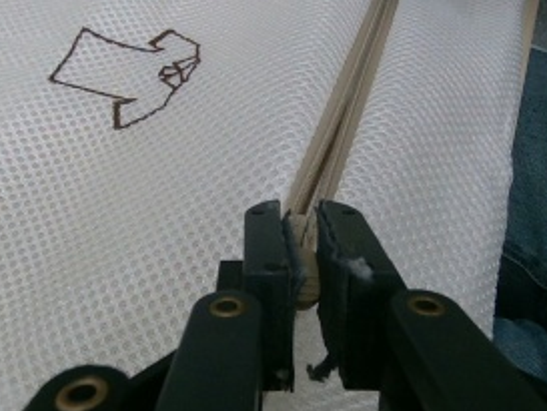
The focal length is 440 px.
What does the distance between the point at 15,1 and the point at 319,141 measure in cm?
16.8

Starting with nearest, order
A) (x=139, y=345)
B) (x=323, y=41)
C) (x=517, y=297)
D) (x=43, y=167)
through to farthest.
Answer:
1. (x=139, y=345)
2. (x=43, y=167)
3. (x=323, y=41)
4. (x=517, y=297)

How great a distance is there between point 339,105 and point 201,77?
0.214 feet

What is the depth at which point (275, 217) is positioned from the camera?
10.9cm

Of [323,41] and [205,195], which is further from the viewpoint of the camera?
[323,41]

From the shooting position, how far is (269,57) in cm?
21.2

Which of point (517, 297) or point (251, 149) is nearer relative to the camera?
point (251, 149)

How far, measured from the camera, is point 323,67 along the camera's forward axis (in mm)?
211

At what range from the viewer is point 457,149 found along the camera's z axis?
0.194 meters

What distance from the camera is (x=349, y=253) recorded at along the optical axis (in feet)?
0.277

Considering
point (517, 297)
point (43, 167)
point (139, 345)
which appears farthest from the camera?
point (517, 297)

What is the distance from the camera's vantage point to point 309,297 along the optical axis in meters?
0.096

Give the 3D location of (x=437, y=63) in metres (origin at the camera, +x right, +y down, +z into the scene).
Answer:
(0.079, -0.069, 0.212)

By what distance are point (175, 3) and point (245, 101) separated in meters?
0.074

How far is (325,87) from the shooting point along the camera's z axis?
20.6 cm

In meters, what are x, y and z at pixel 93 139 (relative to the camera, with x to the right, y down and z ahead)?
(-0.076, -0.028, 0.180)

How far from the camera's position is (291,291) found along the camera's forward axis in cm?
8.3

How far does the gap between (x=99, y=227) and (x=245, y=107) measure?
0.268ft

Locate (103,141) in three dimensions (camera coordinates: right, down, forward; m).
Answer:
(-0.071, -0.027, 0.181)

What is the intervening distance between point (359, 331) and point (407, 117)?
0.477 feet

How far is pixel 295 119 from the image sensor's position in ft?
0.639

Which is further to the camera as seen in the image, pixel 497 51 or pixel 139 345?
pixel 497 51

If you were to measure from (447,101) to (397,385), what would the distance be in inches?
6.53
